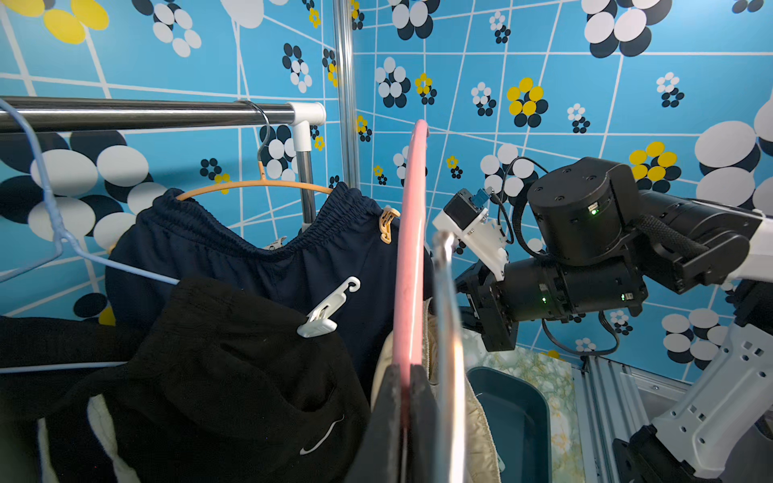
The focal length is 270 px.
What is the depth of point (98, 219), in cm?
38.1
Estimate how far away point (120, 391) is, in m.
0.227
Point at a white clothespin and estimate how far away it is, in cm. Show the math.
Location: (327, 311)
Opposite edges: (306, 337), (360, 283)
Span in the image = √((360 - 306)² + (337 - 283)²) = 76 px
Actual span ≈ 6.8 cm
Depth = focal length · actual span / span in the image = 270 · 6.8 / 76 = 24.2 cm
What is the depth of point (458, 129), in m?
0.680
